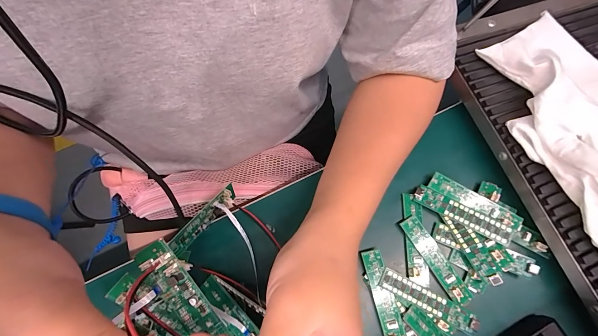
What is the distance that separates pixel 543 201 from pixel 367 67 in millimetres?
185

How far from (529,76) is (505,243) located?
0.486ft

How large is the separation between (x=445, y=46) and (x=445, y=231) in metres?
0.163

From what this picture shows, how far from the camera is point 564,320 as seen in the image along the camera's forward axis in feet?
0.769

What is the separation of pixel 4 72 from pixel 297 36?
0.614 ft

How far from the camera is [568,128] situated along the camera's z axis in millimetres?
221

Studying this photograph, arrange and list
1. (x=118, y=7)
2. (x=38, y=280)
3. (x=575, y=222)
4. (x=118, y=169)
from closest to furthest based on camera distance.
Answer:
(x=38, y=280)
(x=118, y=7)
(x=575, y=222)
(x=118, y=169)

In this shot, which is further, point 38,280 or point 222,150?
point 222,150

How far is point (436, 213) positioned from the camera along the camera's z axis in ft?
0.867

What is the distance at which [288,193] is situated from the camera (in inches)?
10.80

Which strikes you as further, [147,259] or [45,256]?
[147,259]

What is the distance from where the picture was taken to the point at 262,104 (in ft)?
0.795

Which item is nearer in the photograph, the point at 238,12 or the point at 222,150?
the point at 238,12

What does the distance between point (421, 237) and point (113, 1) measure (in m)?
0.291

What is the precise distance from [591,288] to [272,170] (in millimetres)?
301

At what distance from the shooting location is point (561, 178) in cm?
22.6

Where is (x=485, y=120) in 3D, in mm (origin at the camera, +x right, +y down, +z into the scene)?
(174, -44, 261)

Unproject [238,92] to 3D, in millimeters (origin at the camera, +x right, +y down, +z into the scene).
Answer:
(-50, -62, 228)

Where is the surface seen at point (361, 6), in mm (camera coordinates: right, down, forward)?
(50, -129, 223)

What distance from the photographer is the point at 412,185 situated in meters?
0.277

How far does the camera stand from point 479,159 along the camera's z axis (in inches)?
10.76

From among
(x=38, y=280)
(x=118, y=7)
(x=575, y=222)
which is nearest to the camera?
(x=38, y=280)

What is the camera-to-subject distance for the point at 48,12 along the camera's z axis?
0.161m
